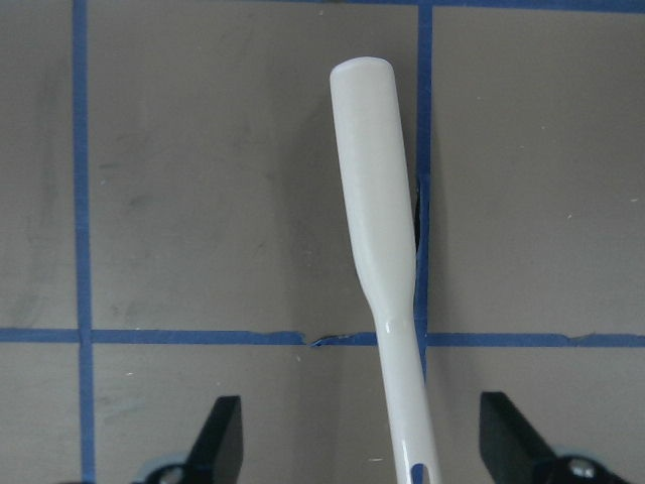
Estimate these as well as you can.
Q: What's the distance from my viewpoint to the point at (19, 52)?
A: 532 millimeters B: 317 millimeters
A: B
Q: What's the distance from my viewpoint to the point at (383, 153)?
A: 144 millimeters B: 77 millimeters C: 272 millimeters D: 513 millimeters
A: C
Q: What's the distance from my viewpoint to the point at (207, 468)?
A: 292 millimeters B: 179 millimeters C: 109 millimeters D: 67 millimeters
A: C
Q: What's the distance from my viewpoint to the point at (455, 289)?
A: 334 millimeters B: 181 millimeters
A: A
